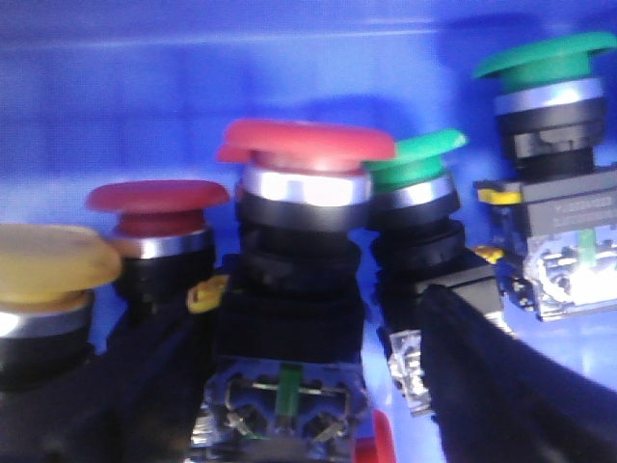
point (286, 314) z-depth (mm):
104
point (410, 153) z-depth (mm):
126
point (89, 170) z-depth (mm):
159
